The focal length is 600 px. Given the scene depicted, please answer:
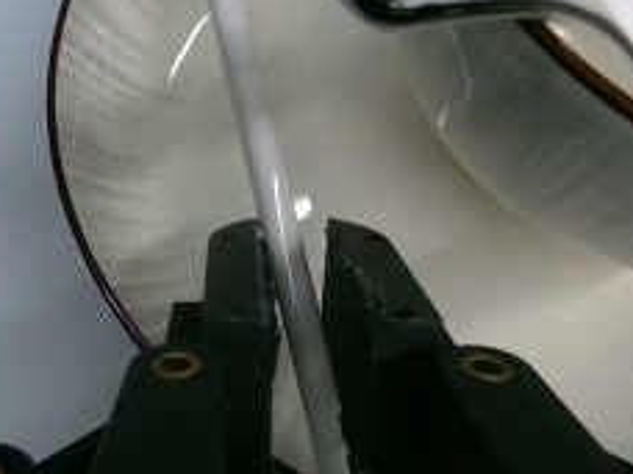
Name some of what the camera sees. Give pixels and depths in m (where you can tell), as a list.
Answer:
- plate (140, 162): 0.127 m
- white chopstick (251, 137)

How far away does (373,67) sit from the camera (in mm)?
154

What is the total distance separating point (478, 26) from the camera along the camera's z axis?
3.25 inches

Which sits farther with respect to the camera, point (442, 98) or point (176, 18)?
point (176, 18)

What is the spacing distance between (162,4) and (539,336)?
11.4 cm

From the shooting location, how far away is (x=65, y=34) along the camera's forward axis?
0.117 metres

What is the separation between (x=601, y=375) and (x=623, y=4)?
88mm

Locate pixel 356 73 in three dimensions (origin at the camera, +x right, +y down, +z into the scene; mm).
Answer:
(10, -41, 153)

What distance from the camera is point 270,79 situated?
0.149 m

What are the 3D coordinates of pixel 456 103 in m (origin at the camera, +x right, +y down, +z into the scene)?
(0.022, -0.021, 0.098)

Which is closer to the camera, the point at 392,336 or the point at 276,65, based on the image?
the point at 392,336

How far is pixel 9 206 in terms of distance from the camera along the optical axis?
13.5 cm

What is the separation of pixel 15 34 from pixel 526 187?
132mm

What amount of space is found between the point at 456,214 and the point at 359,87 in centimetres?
3.9

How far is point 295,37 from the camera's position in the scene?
0.153 m

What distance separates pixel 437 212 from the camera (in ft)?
0.469

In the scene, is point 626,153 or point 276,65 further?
point 276,65

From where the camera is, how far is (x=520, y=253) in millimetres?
142
